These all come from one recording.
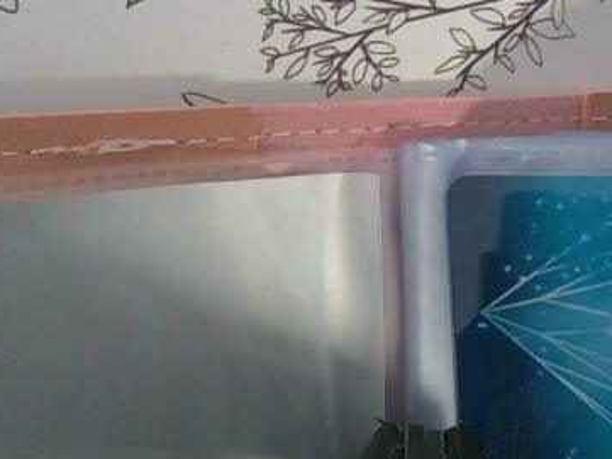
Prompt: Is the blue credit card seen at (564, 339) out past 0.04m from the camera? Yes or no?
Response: yes

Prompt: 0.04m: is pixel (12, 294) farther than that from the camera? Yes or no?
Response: yes

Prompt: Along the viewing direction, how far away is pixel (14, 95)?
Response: approximately 0.085m

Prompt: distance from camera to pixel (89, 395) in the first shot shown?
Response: approximately 0.088m

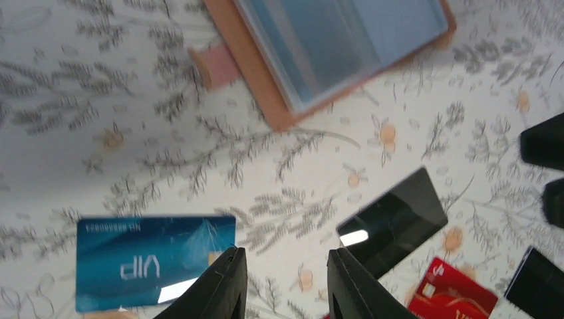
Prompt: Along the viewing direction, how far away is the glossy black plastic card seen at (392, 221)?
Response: approximately 0.211m

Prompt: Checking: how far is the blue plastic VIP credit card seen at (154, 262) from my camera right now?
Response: approximately 0.166m

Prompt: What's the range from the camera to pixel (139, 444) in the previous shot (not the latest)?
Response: approximately 0.090m

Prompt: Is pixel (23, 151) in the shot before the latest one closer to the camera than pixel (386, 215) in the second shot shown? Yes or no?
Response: yes

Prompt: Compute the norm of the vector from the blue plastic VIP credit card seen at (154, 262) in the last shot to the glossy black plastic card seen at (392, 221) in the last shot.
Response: approximately 0.162m

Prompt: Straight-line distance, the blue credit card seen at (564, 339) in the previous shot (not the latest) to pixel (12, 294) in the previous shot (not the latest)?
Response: approximately 0.064m

